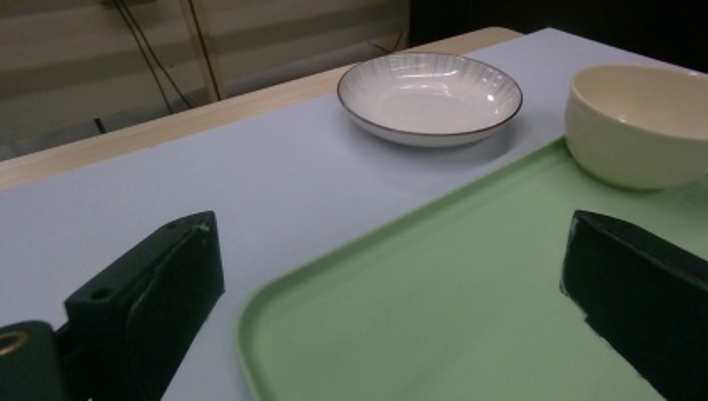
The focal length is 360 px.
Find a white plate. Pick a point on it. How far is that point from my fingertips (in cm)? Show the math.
Where the fingertips would meet: pixel (385, 224), depth ~ 11.4 cm
White plate: pixel (429, 94), depth ~ 40.1 cm
Ahead = object depth - fingertip depth = 40.1 - 11.4 = 28.7 cm
Right of the fingertips ~ 7.4 cm
Down from the fingertips ~ -12.5 cm
Straight-line distance = sqrt(ahead**2 + right**2 + down**2) = sqrt(28.7**2 + 7.4**2 + (-12.5)**2) = 32.2 cm
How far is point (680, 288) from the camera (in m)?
0.063
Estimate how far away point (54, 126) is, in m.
1.169
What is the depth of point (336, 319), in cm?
20.8
